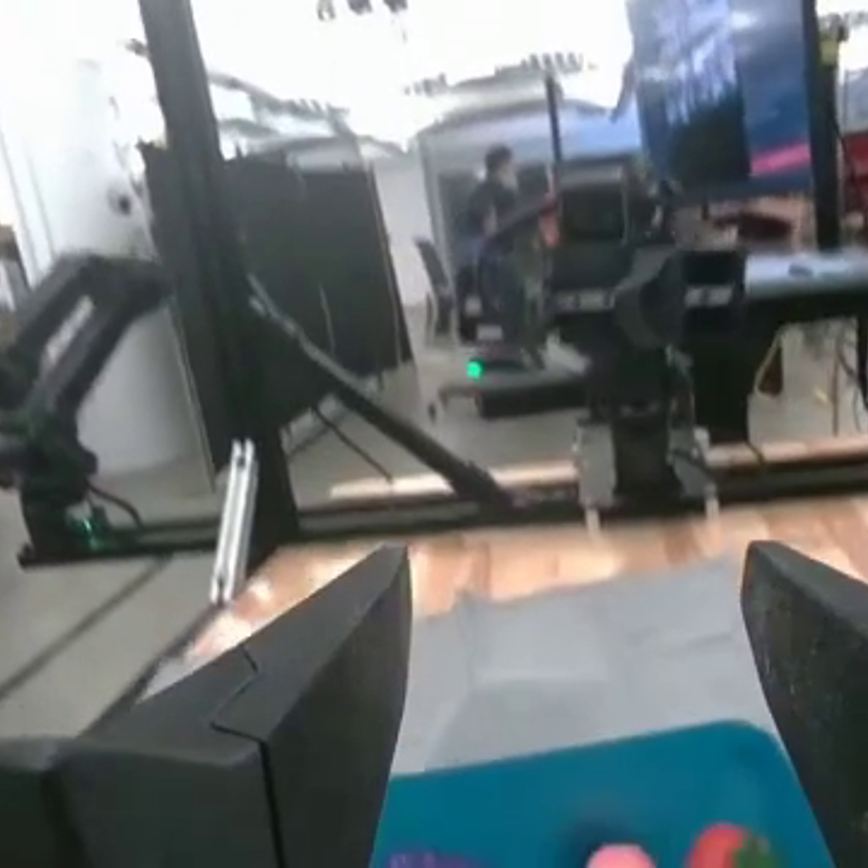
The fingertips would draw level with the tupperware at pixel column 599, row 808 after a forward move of 14.6 centimeters.
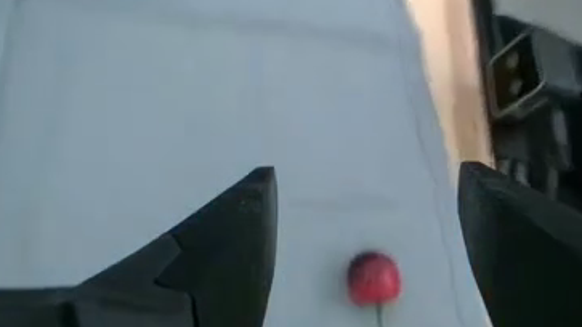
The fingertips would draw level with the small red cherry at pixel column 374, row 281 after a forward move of 9.8 centimeters.
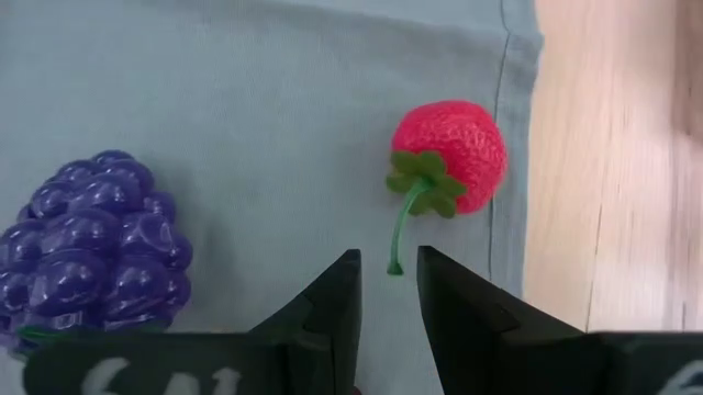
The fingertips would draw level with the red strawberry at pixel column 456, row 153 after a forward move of 1.2 centimeters.
